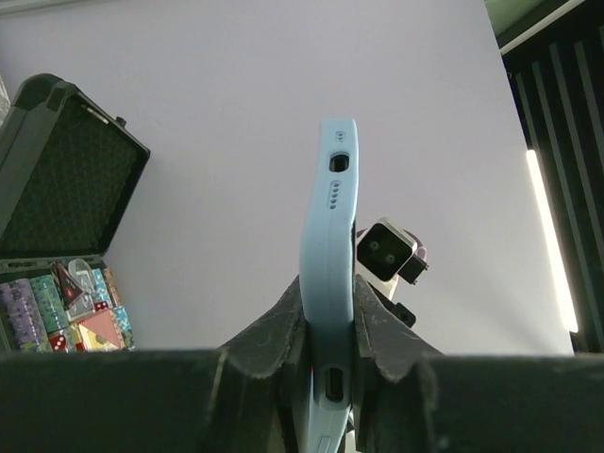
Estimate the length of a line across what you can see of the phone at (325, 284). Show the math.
True size: about 1.3 cm
Edge pixels: (299, 284), (353, 286)
Size in the image = sqrt((353 - 299)^2 + (286 - 284)^2) = 54 px
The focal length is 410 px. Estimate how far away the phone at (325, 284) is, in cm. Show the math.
Distance from the camera = focal length * true size / size in the image = 410 * 1.3 / 54 = 9.9 cm
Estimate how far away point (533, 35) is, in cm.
220.6
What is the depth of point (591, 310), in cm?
252.1
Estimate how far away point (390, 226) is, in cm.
34.8
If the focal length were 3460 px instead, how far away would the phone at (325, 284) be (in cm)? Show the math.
Distance from the camera = focal length * true size / size in the image = 3460 * 1.3 / 54 = 83.3 cm
